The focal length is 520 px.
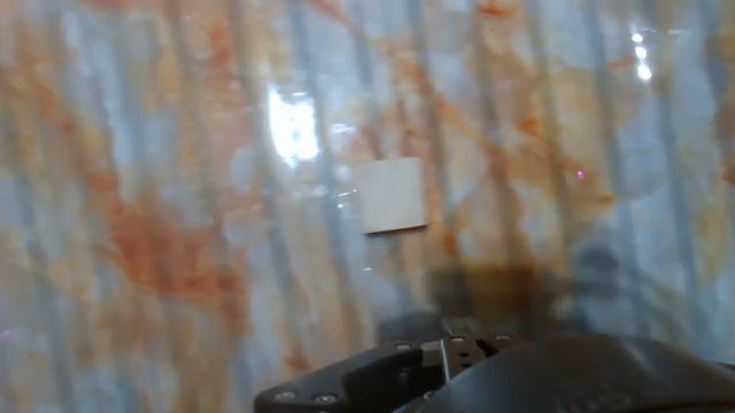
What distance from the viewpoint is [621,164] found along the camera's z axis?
41.3 centimetres

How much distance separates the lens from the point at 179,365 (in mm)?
410

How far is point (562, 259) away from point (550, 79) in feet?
0.468

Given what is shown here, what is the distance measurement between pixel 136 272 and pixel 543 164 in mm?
330

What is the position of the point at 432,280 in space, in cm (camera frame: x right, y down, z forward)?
(4.6, 5.7, 41.3)

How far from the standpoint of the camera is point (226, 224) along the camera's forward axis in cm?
40.6

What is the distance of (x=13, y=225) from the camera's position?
40.2 cm

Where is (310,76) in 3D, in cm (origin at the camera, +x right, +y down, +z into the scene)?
(-5.0, -10.3, 40.3)

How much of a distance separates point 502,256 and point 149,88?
0.304 m

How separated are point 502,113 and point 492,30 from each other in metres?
0.064

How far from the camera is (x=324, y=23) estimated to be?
402mm

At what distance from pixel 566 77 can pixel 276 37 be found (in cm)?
22.8

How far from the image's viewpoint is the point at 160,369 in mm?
410

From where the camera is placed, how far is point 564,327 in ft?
1.371

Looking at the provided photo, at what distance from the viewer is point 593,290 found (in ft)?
1.367

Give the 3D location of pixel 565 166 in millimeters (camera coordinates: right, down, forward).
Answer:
(151, -33, 411)

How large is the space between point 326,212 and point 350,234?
26 millimetres

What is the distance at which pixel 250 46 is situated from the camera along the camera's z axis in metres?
0.401
